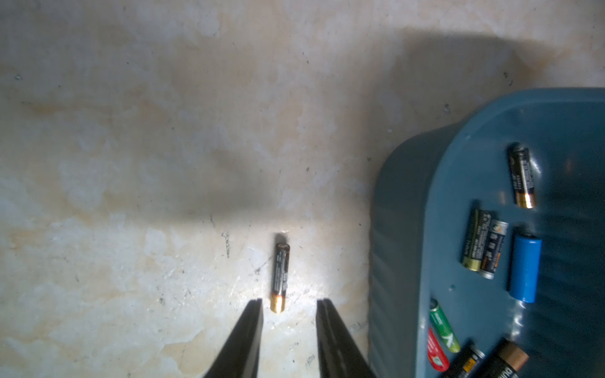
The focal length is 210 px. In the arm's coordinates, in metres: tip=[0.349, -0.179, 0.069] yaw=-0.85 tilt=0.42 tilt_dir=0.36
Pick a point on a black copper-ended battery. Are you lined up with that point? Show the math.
Black copper-ended battery: at (280, 275)
Where the gripper would land: (284, 266)
Offset right in the image ≈ -0.002 m
Offset up in the image ≈ -0.006 m
Image right, in the arm's axes = (cos(yaw), sin(yaw)) = (cos(-0.85), sin(-0.85)) = (0.660, -0.751)
Image up, in the arm's axes = (-sin(yaw), cos(yaw)) = (0.751, 0.660)
Move = offset right × image right + offset up × image up = -0.002 × (0.660, -0.751) + (-0.006) × (0.751, 0.660) = (-0.006, -0.002) m
New position = tip + move = (0.349, -0.179) + (-0.006, -0.002) = (0.343, -0.181) m
Distance to move = √((-0.006)² + (-0.002)²) = 0.006 m
Lined up (within 0.02 m)? 0.006 < 0.02, so yes
